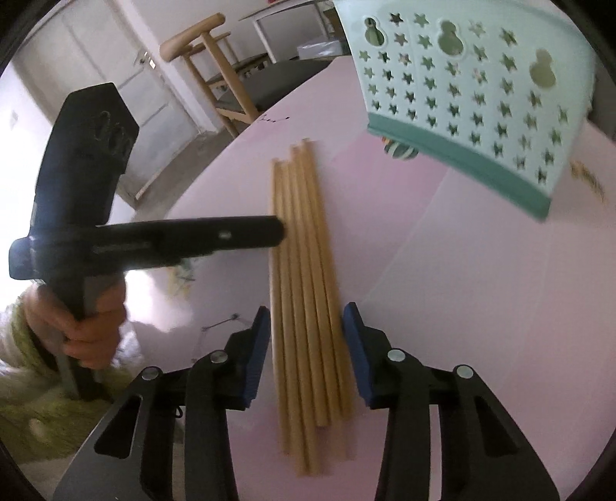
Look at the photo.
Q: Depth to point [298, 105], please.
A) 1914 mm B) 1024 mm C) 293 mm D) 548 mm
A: C
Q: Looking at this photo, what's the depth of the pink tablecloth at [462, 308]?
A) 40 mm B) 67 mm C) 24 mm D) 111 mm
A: D
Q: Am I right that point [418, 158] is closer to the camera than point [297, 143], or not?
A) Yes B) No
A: A
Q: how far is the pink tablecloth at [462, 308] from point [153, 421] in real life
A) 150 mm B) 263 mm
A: A
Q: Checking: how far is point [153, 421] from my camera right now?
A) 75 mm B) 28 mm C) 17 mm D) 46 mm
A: D
